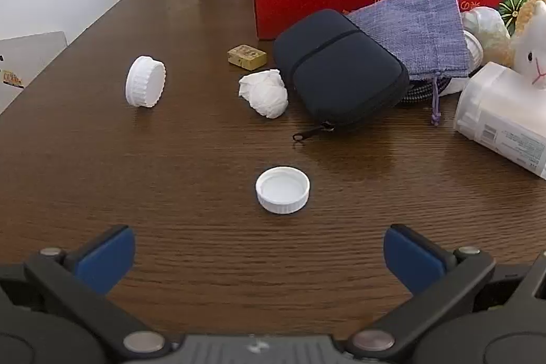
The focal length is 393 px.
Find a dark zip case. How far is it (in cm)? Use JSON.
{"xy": [337, 69], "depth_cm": 27.0}
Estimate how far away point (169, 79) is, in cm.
35.4
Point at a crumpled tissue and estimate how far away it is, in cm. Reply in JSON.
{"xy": [264, 93], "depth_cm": 28.4}
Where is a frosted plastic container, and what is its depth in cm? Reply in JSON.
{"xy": [515, 116], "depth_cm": 22.1}
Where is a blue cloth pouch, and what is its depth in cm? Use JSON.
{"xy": [415, 26], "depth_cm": 28.8}
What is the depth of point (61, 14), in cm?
93.9
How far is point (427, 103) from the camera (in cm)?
29.7
